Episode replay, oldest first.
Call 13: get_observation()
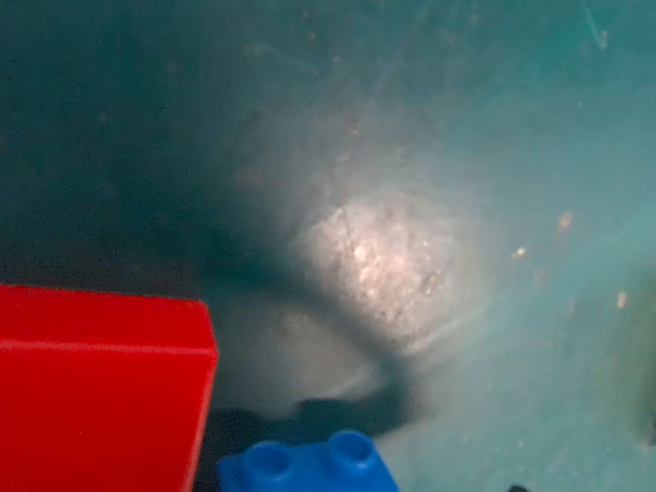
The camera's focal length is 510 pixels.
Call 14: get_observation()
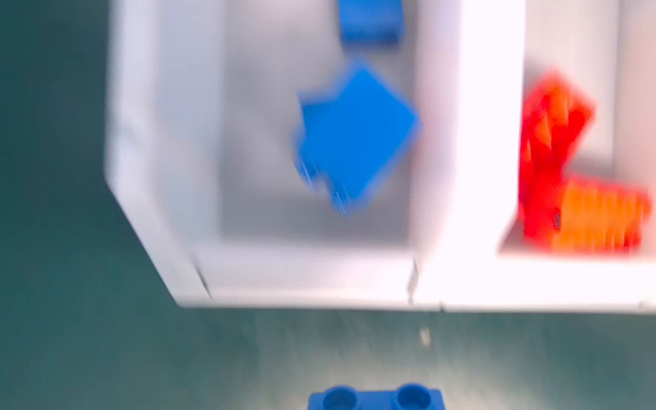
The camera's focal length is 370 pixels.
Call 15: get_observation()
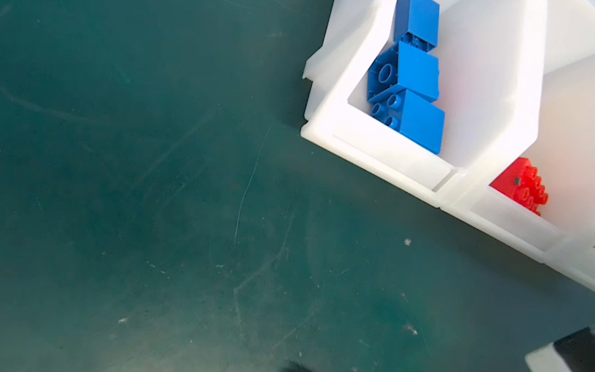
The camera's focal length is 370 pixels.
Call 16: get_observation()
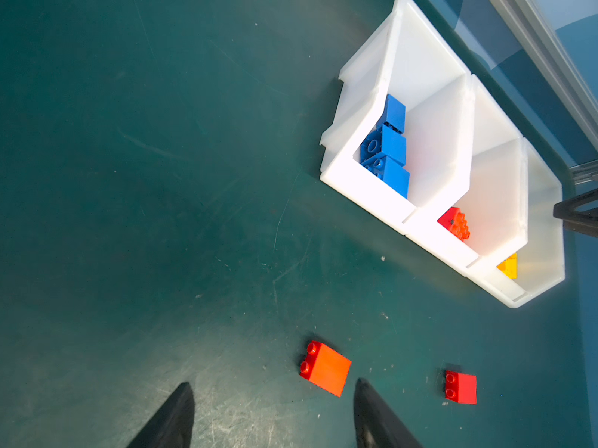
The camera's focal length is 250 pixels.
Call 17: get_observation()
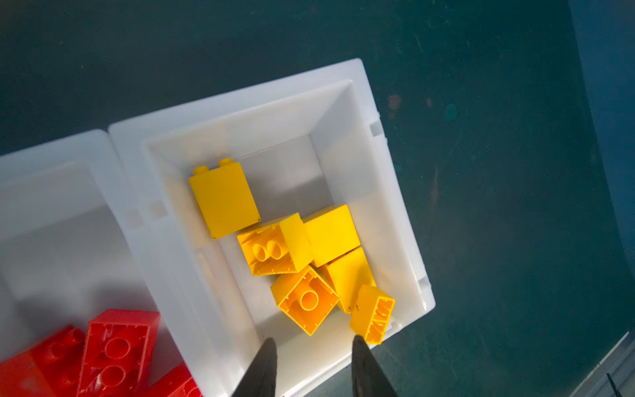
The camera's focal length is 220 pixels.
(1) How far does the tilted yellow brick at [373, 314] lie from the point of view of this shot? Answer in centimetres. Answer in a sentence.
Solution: I'd estimate 15.4 cm.
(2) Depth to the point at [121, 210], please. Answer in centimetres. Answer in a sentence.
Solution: I'd estimate 9.0 cm.
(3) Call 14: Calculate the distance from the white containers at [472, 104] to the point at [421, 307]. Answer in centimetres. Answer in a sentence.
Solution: I get 11.4 cm.
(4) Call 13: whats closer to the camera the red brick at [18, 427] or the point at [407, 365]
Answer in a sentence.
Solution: The red brick at [18, 427] is closer to the camera.
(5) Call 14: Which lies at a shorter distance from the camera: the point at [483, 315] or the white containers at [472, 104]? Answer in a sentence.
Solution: The white containers at [472, 104] is the nearer one.
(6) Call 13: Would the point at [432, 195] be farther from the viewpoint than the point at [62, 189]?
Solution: Yep.
